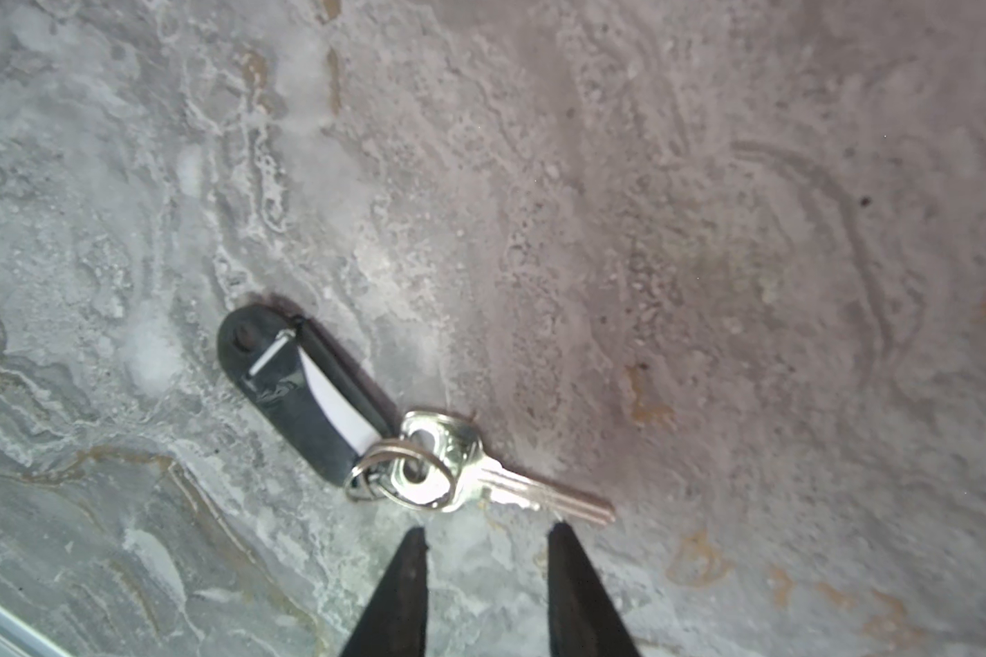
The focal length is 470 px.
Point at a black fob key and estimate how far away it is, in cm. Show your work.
Location: (277, 360)
Opposite edges: (234, 311), (362, 453)
Span in the image = sqrt((362 - 234)^2 + (453 - 311)^2) = 191 px
True span ≈ 4.3 cm
Depth = focal length * true span / span in the image = 470 * 4.3 / 191 = 10.6 cm
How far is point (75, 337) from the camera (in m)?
0.12
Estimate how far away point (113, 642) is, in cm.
16.0
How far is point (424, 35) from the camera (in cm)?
8.4
